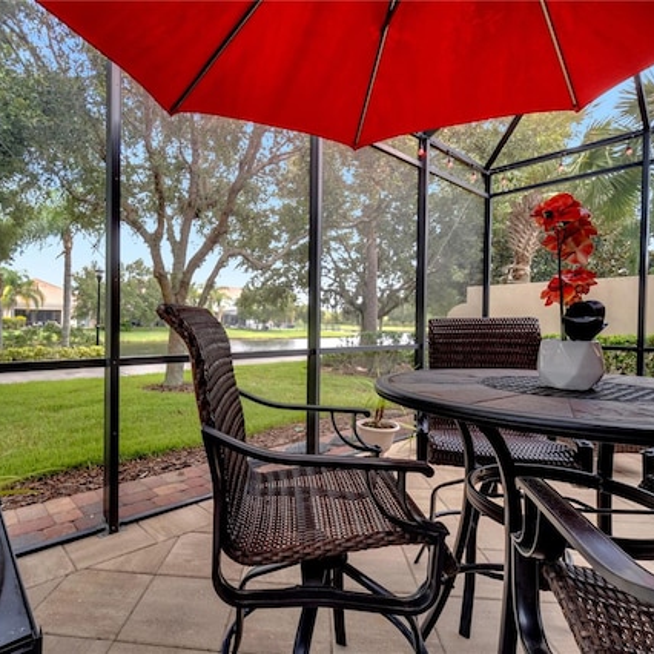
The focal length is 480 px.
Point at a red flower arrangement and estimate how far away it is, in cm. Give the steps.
Pixel: (571, 263)
Opposite edges: (559, 194), (585, 340)
Size in the image = sqrt((585 - 559)**2 + (340 - 194)**2) = 148 px
Physical size ~ 38.6 cm
Distance = focal length * physical size / size in the image = 480 * 38.6 / 148 = 125.2 cm
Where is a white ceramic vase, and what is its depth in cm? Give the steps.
Pixel: (570, 364)
Opposite edges: (539, 363), (602, 364)
Size in the image = sqrt((602 - 539)**2 + (364 - 363)**2) = 63 px
Physical size ~ 15.8 cm
Distance = focal length * physical size / size in the image = 480 * 15.8 / 63 = 120.4 cm
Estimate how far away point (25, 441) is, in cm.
176.0
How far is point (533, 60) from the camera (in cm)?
132.3
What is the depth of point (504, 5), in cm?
120.6
